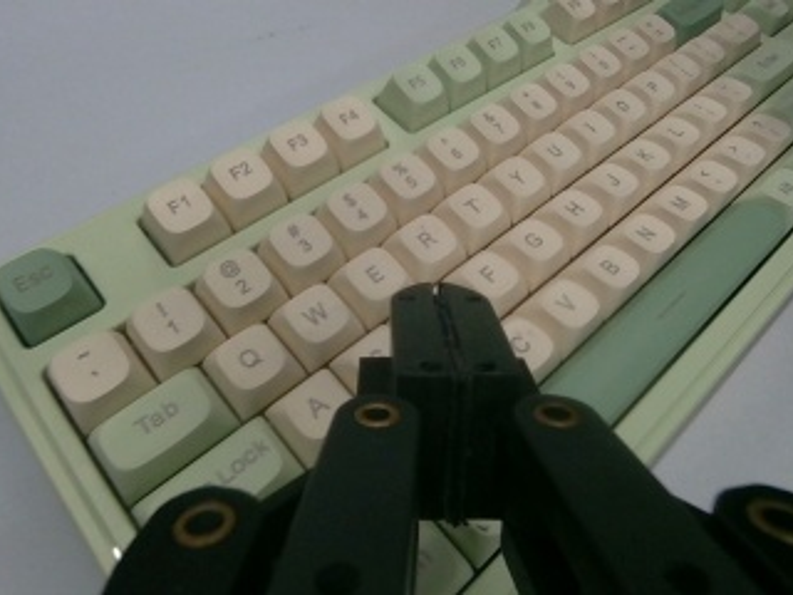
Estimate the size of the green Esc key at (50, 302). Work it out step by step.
Physical size: about 2.0 cm
Edge pixels: (23, 256), (66, 329)
Apparent size = sqrt((66 - 23)^2 + (329 - 256)^2) = 85 px
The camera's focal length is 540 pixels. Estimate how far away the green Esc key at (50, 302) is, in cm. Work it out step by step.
Depth = focal length * physical size / apparent size = 540 * 2.0 / 85 = 12.7 cm
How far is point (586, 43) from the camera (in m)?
0.21
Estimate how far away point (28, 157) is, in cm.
20.1
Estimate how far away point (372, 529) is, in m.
0.05
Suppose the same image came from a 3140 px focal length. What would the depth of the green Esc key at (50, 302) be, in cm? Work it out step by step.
Depth = focal length * physical size / apparent size = 3140 * 2.0 / 85 = 73.9 cm
